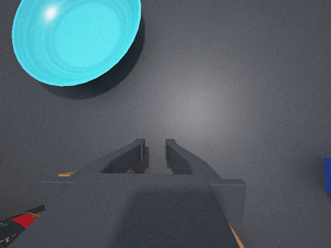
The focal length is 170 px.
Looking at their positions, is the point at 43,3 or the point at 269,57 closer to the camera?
the point at 269,57

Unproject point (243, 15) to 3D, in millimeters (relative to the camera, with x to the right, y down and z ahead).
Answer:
(95, -131, 205)

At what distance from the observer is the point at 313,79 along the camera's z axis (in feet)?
0.60

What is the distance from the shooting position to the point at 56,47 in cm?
23.2

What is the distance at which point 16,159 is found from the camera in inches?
8.66

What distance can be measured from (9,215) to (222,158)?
0.879 ft

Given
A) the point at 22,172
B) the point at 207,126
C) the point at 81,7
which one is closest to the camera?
the point at 207,126

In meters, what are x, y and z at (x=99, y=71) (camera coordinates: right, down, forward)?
(-0.079, -0.063, 0.203)

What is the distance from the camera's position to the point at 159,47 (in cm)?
21.5

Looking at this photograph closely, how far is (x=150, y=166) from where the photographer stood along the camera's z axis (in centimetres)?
19.4

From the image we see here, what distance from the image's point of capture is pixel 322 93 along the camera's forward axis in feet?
0.59

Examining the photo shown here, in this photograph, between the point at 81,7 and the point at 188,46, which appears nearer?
the point at 188,46

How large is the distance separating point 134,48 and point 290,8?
19.1 cm

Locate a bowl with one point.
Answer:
[73,37]

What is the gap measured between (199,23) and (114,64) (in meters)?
0.12

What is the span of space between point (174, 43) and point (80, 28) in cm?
13.3

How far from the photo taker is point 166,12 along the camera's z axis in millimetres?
221

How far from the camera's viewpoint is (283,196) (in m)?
0.17
